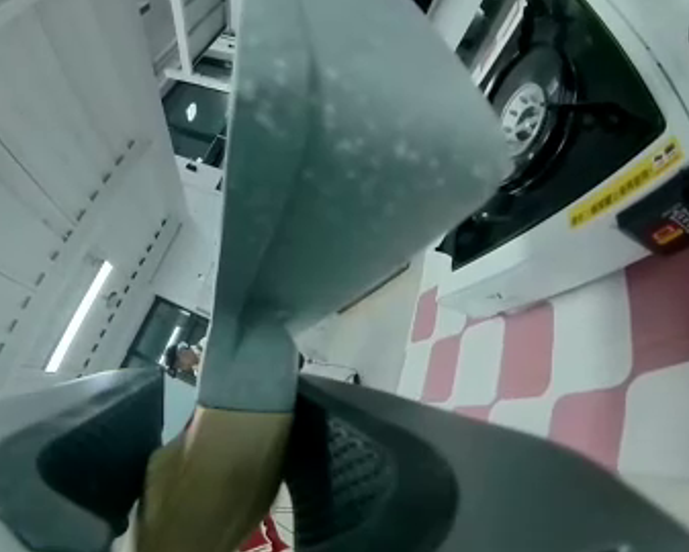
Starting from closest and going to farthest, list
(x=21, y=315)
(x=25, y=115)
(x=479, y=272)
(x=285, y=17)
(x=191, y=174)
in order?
(x=285, y=17) < (x=479, y=272) < (x=25, y=115) < (x=21, y=315) < (x=191, y=174)

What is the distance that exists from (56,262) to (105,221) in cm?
65.0

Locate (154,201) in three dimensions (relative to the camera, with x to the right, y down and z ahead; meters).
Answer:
(-2.361, -0.924, 3.339)

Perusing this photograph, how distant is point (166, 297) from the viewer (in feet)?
13.622

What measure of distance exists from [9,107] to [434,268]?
2.271 metres

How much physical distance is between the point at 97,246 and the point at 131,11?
2251 mm

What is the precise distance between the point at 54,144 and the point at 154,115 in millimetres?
1295

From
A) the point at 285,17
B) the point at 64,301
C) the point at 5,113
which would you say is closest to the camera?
the point at 285,17

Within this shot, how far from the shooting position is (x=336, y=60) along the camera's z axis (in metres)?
0.052

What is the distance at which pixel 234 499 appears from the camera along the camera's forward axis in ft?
0.234

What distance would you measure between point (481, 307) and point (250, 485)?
0.297 metres

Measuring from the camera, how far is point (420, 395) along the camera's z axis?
41.9 centimetres

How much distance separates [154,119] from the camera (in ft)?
8.229

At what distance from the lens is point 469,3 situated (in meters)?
0.914

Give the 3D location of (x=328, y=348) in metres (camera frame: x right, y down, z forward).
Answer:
(-0.190, 0.950, 4.188)

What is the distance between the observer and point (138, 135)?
2465 millimetres

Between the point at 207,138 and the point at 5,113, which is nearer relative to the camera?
the point at 5,113

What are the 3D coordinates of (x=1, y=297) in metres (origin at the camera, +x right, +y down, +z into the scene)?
(-2.461, 0.286, 1.393)

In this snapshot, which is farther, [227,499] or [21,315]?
[21,315]

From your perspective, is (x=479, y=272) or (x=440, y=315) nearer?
(x=479, y=272)

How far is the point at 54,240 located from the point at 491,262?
2.935m

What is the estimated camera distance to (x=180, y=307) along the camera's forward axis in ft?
13.957

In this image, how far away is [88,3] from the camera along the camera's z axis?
1.104 m
